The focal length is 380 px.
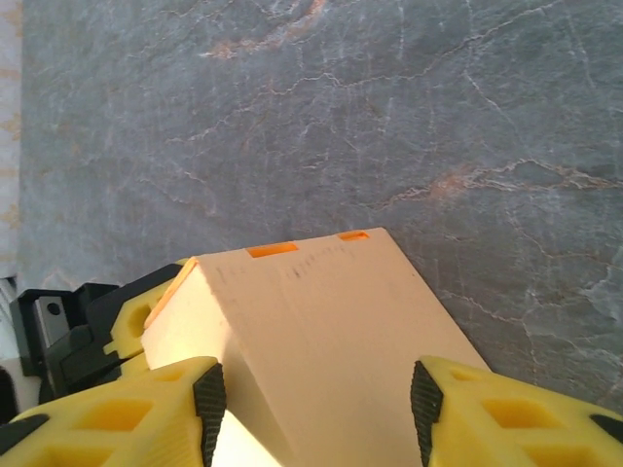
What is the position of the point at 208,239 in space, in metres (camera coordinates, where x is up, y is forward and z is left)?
(-0.006, 0.259, 0.073)

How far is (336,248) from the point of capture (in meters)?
0.139

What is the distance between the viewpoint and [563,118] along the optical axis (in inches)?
5.14

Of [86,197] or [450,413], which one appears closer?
[450,413]

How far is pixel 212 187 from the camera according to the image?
252mm

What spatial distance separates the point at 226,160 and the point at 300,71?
75 mm

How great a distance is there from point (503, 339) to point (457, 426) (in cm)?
9.8

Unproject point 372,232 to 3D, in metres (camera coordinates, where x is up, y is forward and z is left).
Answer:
(-0.001, 0.166, -0.025)

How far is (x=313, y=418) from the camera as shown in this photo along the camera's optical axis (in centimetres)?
9.0

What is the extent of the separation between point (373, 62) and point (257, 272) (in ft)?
0.385

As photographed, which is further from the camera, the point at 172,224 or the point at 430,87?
the point at 172,224

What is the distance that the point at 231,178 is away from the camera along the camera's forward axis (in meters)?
0.240

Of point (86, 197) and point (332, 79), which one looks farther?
point (86, 197)

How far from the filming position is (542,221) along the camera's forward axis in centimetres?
13.7

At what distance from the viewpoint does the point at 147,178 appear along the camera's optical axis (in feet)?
0.989

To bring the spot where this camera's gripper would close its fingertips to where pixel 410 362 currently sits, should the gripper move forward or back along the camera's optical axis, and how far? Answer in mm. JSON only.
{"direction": "forward", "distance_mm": 29}

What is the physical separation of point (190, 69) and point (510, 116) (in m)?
0.206

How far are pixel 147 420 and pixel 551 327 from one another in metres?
0.138

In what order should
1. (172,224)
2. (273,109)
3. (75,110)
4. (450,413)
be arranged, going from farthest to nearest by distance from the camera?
(75,110), (172,224), (273,109), (450,413)

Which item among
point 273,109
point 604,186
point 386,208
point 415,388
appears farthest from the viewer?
point 273,109

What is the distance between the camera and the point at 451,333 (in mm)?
150

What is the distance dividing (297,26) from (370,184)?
0.306 ft

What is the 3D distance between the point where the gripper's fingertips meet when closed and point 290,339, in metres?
0.012

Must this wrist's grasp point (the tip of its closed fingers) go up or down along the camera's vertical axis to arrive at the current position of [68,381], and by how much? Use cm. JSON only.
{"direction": "down", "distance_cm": 2.1}

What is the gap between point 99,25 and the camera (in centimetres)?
32.9

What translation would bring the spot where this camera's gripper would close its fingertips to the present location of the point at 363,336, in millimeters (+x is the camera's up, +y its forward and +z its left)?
(3, 23, -14)

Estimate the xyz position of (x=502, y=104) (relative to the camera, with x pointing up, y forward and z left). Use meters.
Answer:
(0.047, 0.142, -0.070)
